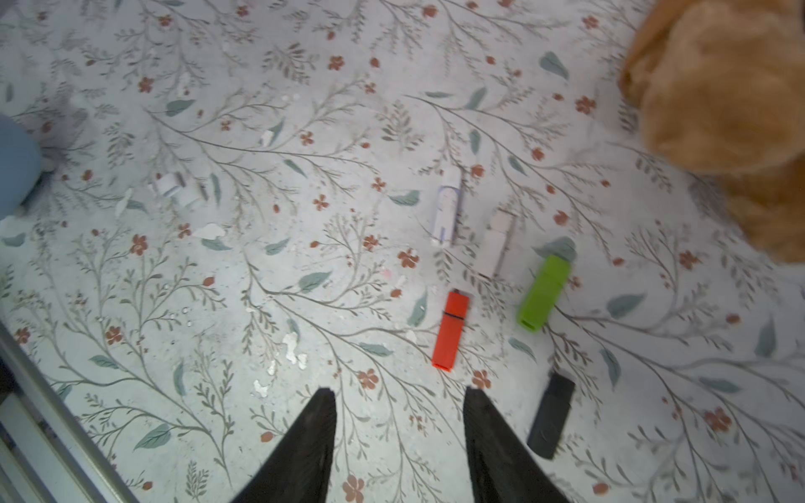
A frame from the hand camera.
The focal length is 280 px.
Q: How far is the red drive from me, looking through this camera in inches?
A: Looks like 8 in.
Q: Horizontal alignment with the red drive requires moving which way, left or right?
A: Right, judging by the image.
